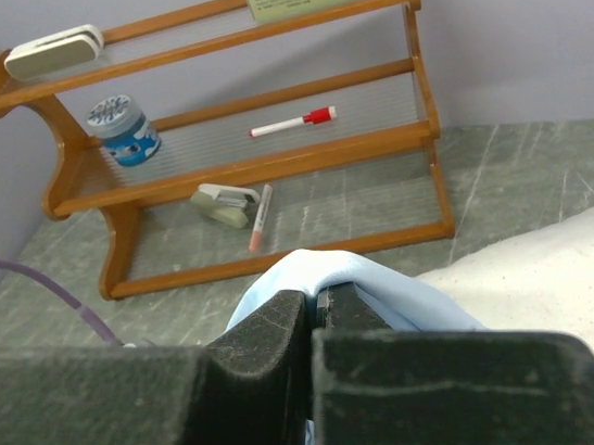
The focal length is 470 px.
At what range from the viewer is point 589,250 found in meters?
0.340

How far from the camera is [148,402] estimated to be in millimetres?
32

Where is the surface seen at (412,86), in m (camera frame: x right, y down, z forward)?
(0.145, -0.171, 0.575)

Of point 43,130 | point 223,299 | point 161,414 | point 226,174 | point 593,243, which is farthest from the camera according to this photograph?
point 43,130

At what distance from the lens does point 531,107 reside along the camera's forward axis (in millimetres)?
660

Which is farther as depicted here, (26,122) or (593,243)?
(26,122)

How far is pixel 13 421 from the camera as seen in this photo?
3.2cm

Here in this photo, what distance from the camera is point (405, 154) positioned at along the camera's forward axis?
71.1 centimetres

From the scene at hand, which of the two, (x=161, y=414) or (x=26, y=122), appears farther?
(x=26, y=122)

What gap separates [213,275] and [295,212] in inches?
5.90

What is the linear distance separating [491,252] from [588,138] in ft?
1.193

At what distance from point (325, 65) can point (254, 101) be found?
0.418ft

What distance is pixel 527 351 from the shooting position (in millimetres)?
32

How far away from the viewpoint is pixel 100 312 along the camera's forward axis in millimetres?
702

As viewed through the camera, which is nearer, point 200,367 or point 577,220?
point 200,367

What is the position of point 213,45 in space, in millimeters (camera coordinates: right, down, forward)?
(-83, -178, 478)

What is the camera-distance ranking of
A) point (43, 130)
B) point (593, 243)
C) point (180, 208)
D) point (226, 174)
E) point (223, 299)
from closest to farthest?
point (593, 243) → point (226, 174) → point (223, 299) → point (180, 208) → point (43, 130)

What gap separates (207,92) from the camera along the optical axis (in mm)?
775

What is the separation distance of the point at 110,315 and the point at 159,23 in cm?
40.1

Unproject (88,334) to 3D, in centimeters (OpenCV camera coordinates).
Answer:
(-28.7, 15.6, 68.5)

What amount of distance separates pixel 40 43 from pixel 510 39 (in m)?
0.572

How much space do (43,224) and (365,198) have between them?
0.585 metres

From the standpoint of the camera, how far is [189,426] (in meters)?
0.034
